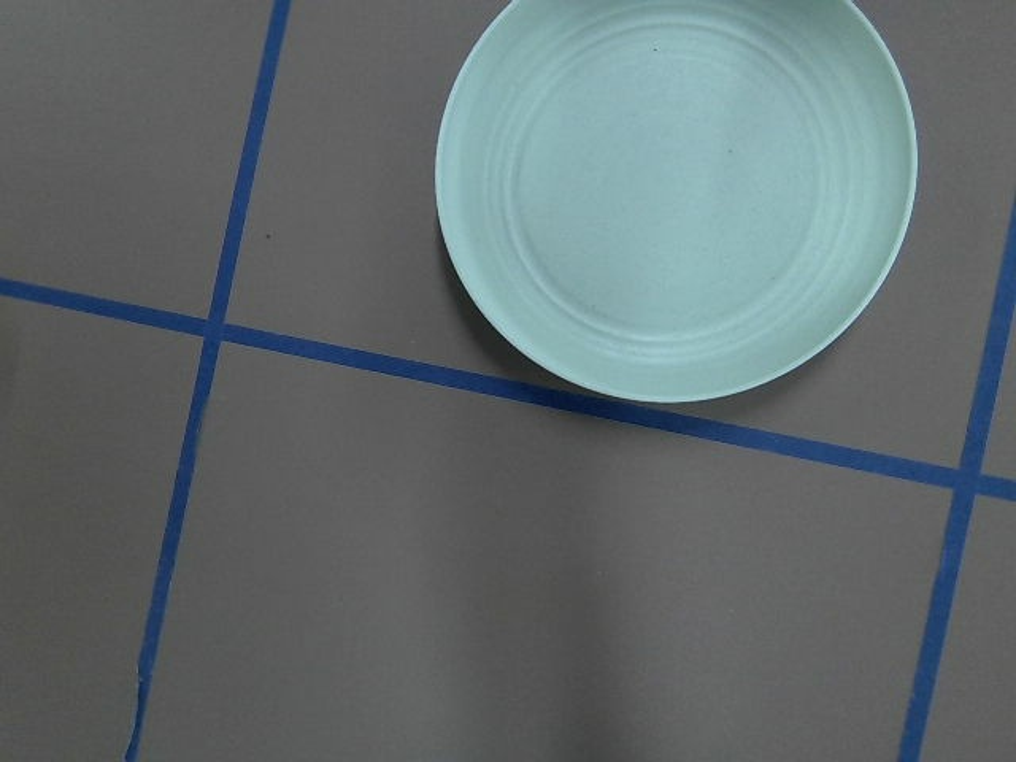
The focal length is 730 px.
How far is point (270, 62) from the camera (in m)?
0.415
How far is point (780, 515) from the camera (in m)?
0.376
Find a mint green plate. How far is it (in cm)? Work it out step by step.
Position in the image: (675, 178)
Opposite edges: (438, 200), (912, 200)
Size in the image = 912 - 438 = 474 px
Real size: about 22.7 cm
Distance = focal length * real size / size in the image = 730 * 22.7 / 474 = 35.0 cm
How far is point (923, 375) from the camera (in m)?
0.367
